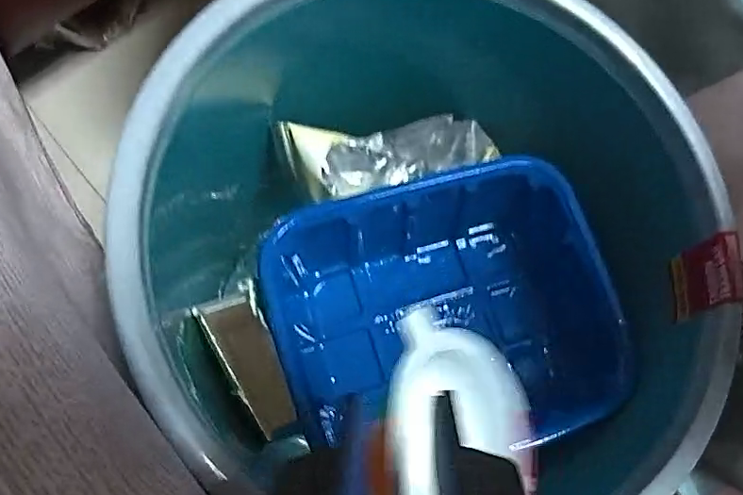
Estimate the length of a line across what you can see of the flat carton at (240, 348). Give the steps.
Physical size ≈ 6.5 cm
Endpoints: (220, 298), (274, 434)
Size in pixels = √((274 − 220)² + (434 − 298)²) = 146 px
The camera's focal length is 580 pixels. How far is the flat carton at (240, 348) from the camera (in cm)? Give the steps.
Distance = focal length × physical size / size in pixels = 580 × 6.5 / 146 = 25.8 cm
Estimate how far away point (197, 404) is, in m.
0.151
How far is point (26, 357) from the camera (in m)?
0.092
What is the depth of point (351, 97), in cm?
27.0
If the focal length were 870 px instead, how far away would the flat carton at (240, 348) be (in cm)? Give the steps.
Distance = focal length × physical size / size in pixels = 870 × 6.5 / 146 = 38.7 cm
